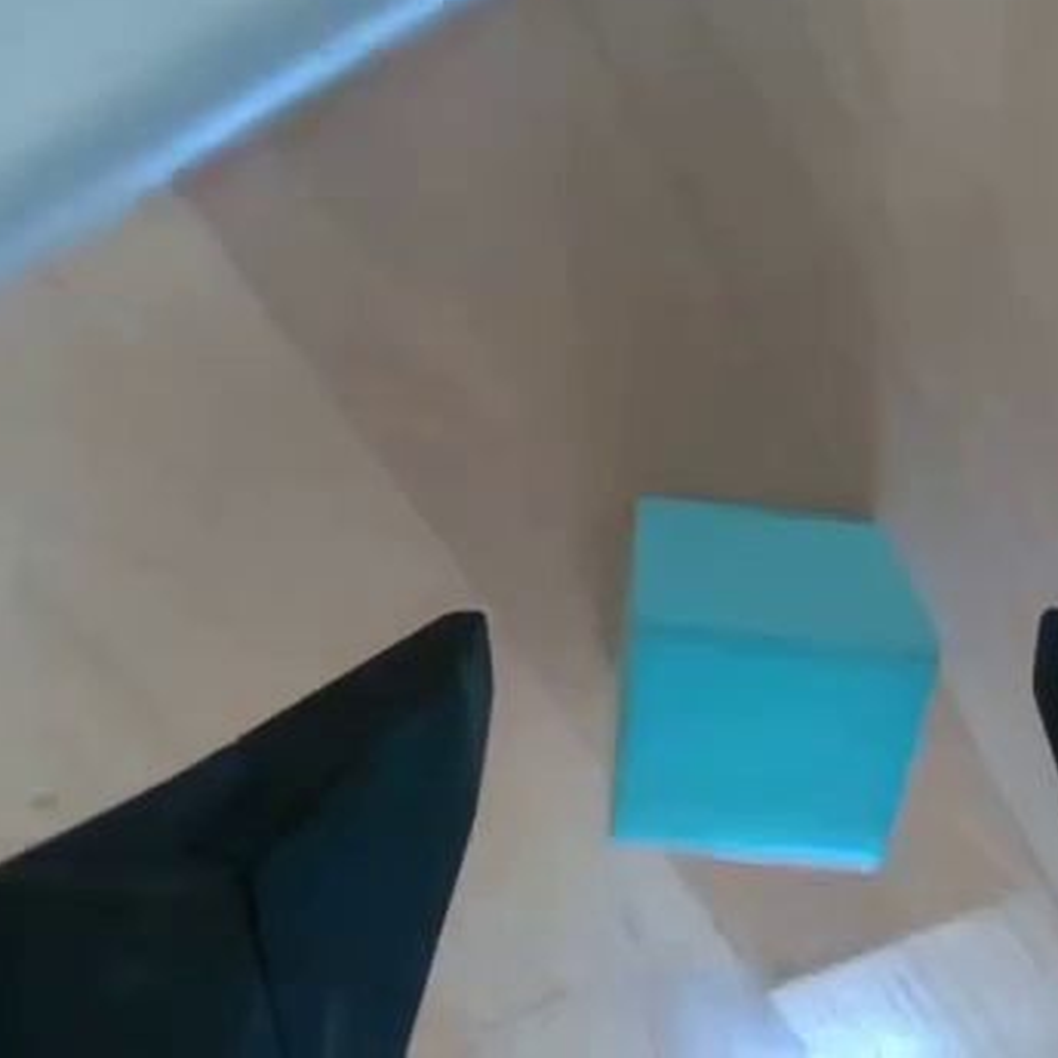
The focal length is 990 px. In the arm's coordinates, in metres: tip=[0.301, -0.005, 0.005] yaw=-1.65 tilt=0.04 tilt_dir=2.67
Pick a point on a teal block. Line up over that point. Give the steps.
Teal block: at (776, 641)
Going straight down, the gripper lands at: (757, 672)
Offset right in the image: about 0.001 m
Offset up in the image: about 0.010 m
Image right, in the arm's axes = (cos(yaw), sin(yaw)) = (cos(-1.65), sin(-1.65)) = (-0.079, -0.997)
Image up, in the arm's axes = (-sin(yaw), cos(yaw)) = (0.997, -0.079)
Move = offset right * image right + offset up * image up = 0.001 * (-0.079, -0.997) + 0.010 * (0.997, -0.079) = (0.010, -0.002) m
Target = tip + move = (0.301, -0.005) + (0.010, -0.002) = (0.311, -0.007) m
Distance to move = sqrt(0.010^2 + (-0.002)^2) = 0.010 m
Lined up to begin with (within 0.02 m)? 0.010 < 0.02, so yes
